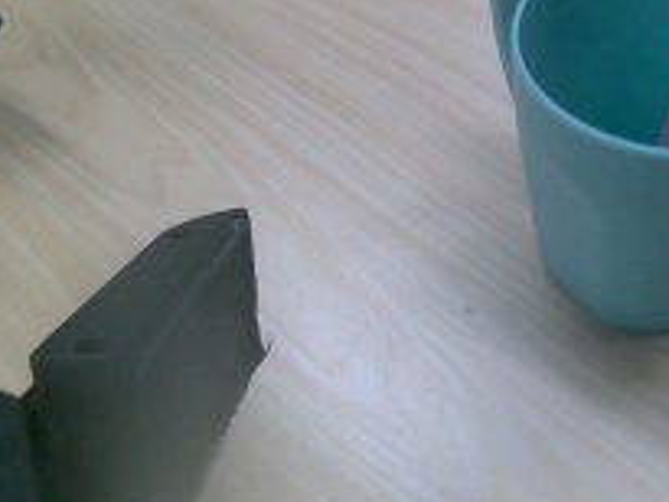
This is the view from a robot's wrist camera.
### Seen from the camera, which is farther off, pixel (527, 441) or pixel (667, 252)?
pixel (527, 441)

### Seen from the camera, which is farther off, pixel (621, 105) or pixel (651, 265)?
pixel (621, 105)

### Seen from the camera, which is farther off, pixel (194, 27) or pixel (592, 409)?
pixel (194, 27)

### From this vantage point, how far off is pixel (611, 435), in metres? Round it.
0.21 meters

